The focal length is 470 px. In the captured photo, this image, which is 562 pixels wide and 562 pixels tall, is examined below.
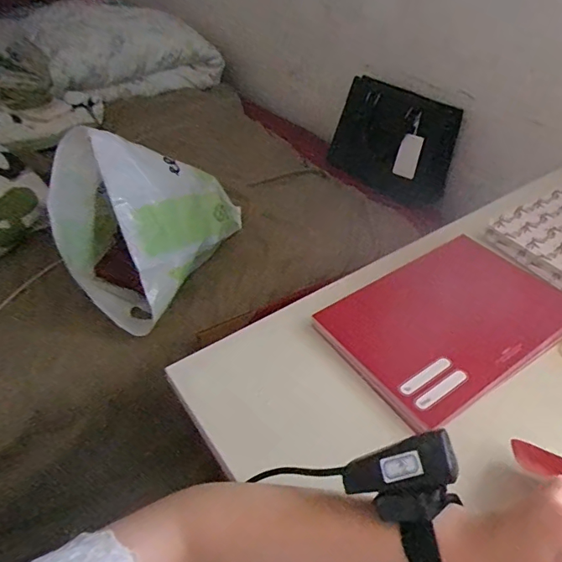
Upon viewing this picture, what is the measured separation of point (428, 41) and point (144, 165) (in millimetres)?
672

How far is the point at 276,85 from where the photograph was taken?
1.357 metres

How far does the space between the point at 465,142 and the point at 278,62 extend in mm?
606

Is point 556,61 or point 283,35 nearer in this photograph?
point 556,61

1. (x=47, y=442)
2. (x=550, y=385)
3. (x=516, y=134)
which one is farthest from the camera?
(x=516, y=134)

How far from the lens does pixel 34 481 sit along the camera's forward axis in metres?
0.621

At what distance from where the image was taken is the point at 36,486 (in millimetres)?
627

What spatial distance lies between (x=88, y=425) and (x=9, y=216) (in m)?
0.394

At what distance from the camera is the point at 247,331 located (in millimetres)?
526

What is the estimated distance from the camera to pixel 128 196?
26.06 inches

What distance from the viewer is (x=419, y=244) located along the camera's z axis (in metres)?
0.633

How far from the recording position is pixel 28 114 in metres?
1.099

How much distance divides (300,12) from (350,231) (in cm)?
69.6

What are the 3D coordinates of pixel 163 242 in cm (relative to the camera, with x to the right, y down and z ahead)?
(-18.0, -5.8, 71.4)

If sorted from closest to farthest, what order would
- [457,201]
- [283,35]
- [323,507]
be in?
1. [323,507]
2. [457,201]
3. [283,35]

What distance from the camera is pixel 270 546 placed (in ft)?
1.086

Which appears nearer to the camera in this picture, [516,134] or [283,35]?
[516,134]

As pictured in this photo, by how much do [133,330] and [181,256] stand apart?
127mm

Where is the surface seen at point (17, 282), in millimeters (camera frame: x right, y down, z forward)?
(-453, 2, 804)

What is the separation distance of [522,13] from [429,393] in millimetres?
742

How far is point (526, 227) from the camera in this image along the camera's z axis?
2.074 feet

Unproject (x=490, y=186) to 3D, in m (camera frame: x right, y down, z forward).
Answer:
(0.431, -0.195, 0.965)

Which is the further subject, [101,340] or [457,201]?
[457,201]
